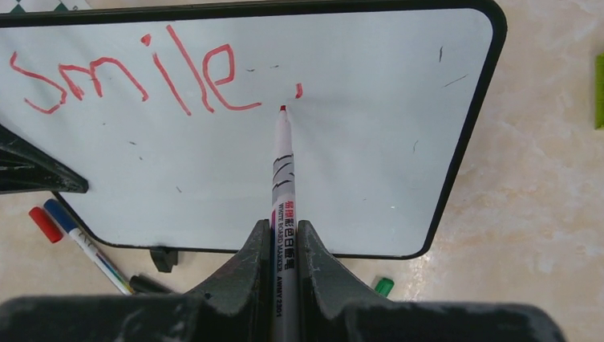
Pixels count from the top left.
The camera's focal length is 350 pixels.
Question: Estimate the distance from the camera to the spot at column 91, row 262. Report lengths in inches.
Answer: About 13.8 in from the camera.

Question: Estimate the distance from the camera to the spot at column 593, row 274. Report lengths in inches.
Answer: About 11.5 in from the camera.

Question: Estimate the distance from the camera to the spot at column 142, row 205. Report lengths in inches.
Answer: About 10.9 in from the camera.

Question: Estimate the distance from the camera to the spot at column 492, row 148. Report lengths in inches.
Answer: About 12.1 in from the camera.

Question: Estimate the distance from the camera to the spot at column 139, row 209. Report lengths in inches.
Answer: About 11.1 in from the camera.

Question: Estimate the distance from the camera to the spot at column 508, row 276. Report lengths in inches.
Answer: About 11.8 in from the camera.

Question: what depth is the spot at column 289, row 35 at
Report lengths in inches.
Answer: Looks like 6.4 in.

